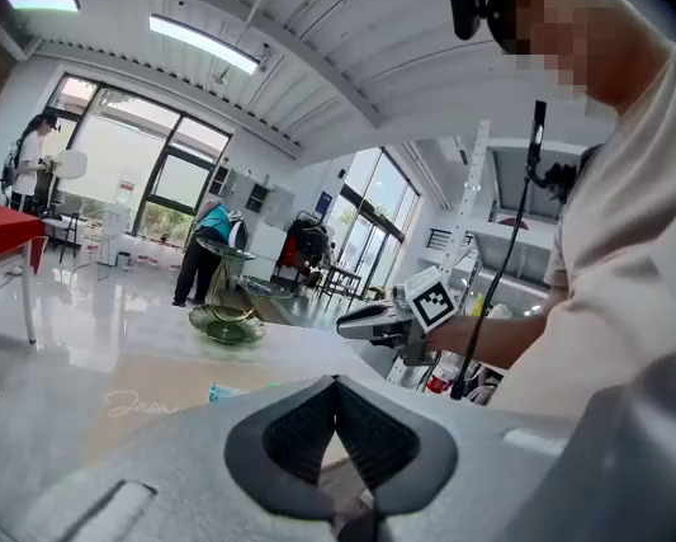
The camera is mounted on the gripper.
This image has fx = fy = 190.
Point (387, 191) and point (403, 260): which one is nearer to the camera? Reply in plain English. In the depth comparison of point (387, 191) and point (403, 260), the closer one is point (387, 191).
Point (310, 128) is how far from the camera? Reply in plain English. Point (310, 128) has a depth from the camera of 2.64 metres.
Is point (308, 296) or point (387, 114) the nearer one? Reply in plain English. In this photo, of point (308, 296) and point (387, 114), the one closer to the camera is point (387, 114).
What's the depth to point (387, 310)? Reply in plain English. From the look of it, point (387, 310) is 0.33 metres from the camera.
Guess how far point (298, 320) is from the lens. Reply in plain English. The z-distance from the camera to point (298, 320) is 2.40 metres.
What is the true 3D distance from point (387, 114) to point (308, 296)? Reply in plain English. Measured in 3D, the distance from point (387, 114) to point (308, 296) is 3.23 metres.
